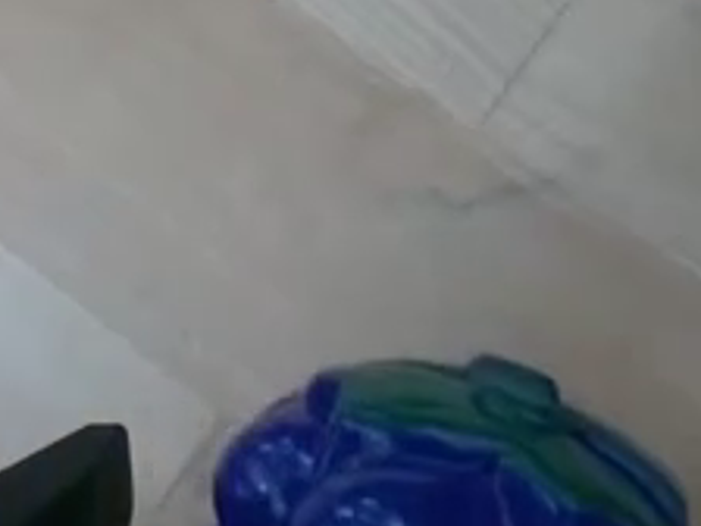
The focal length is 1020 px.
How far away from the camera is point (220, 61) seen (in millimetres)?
134

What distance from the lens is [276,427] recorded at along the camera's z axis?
0.089m

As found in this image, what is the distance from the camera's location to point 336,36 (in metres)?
0.132

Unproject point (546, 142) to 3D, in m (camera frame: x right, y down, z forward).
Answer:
(0.024, -0.015, 0.125)

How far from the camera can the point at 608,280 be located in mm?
121

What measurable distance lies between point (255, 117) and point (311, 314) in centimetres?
2.7

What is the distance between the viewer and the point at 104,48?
13.8 cm

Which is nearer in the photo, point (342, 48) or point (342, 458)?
point (342, 458)

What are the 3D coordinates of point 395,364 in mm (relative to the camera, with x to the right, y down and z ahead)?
(4, 10, 97)

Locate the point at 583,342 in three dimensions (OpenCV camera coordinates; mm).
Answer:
(28, 10, 121)

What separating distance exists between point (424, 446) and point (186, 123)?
0.067m

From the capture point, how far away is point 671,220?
12.1cm

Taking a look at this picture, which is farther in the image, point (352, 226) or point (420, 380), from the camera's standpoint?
point (352, 226)

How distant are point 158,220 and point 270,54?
0.086ft

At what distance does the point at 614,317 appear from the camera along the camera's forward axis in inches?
4.74

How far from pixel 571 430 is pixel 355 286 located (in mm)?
44

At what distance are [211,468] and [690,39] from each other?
0.260 ft

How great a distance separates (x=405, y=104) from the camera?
0.424ft

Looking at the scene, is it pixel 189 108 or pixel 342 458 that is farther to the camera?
pixel 189 108

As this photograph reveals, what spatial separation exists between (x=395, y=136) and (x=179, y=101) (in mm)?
29

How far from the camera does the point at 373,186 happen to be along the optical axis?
0.128 metres
